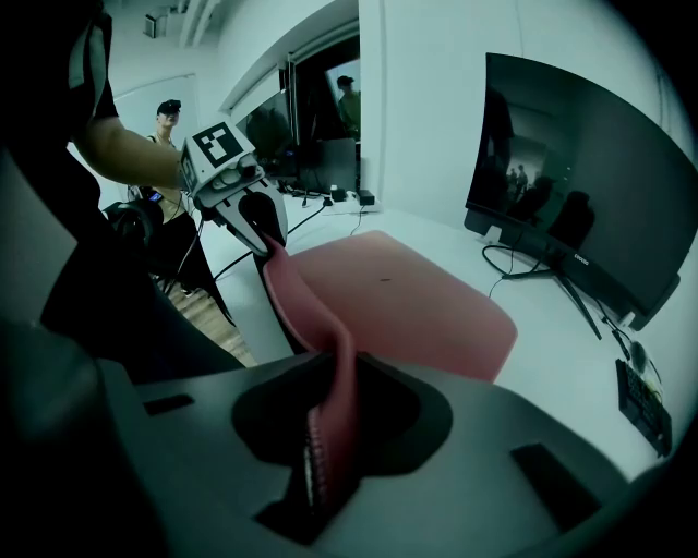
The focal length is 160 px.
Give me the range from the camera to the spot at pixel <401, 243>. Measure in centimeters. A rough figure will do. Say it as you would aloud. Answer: Forty-one centimetres.
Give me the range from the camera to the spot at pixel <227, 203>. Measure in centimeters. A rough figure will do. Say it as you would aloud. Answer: Eighteen centimetres.
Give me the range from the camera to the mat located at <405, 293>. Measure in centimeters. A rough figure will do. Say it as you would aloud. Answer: Twenty-five centimetres.
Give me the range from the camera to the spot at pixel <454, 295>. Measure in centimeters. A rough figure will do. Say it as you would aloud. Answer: Twenty-six centimetres.
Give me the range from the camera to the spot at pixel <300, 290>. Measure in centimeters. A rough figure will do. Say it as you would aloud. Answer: Fifteen centimetres.
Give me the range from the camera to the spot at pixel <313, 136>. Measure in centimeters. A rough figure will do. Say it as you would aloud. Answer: One hundred fourteen centimetres.
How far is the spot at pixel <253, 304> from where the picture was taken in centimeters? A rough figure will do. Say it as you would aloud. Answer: Twenty-seven centimetres.
